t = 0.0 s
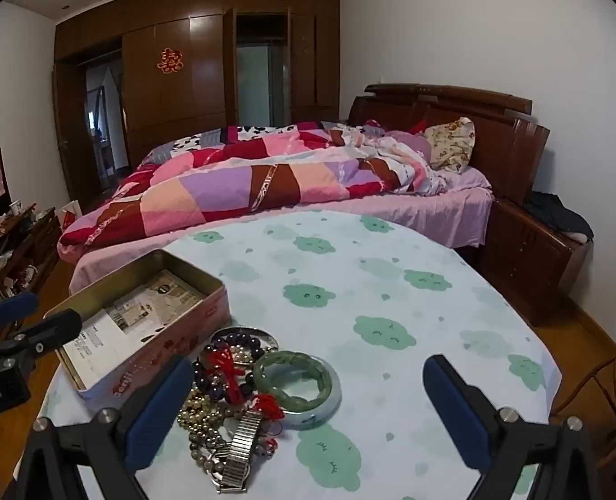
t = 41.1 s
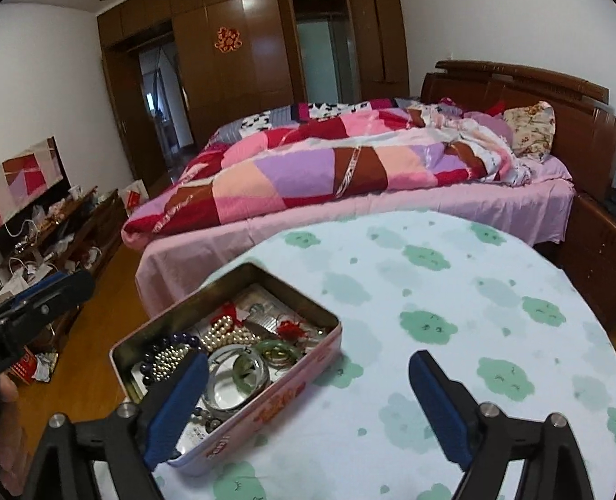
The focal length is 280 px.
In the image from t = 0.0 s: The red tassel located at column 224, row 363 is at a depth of 8.6 inches.
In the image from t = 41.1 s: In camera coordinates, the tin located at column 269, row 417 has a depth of 7.8 inches.
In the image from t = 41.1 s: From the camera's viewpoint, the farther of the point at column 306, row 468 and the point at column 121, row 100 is the point at column 121, row 100.
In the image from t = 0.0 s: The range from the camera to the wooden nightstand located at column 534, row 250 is 37.7 inches.
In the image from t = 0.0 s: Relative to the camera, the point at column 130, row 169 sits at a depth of 150.6 inches.
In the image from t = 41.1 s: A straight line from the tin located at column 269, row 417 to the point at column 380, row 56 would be 135.5 inches long.
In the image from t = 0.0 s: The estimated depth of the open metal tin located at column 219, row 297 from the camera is 10.8 inches.
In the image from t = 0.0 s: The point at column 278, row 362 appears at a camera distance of 8.8 inches.
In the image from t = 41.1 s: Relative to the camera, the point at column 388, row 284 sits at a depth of 12.8 inches.
